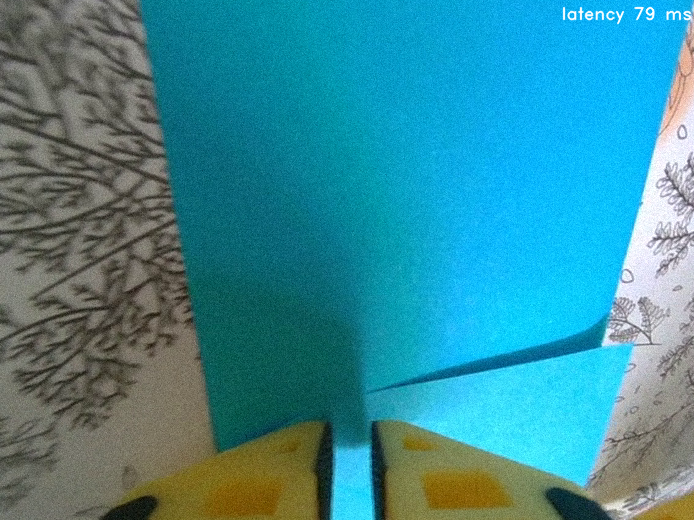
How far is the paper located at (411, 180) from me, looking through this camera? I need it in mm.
81 millimeters
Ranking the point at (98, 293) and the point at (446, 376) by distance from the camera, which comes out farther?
the point at (446, 376)
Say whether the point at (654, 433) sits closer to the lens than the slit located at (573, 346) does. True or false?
false
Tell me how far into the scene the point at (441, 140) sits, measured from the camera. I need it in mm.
81 millimeters
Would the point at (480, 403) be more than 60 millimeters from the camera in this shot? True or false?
true
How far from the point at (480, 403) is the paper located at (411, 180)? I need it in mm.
61 millimeters
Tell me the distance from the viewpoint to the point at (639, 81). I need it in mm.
99 millimeters
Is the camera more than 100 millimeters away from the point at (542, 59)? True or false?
false
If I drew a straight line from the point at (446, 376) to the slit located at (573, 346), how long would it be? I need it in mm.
42 millimeters
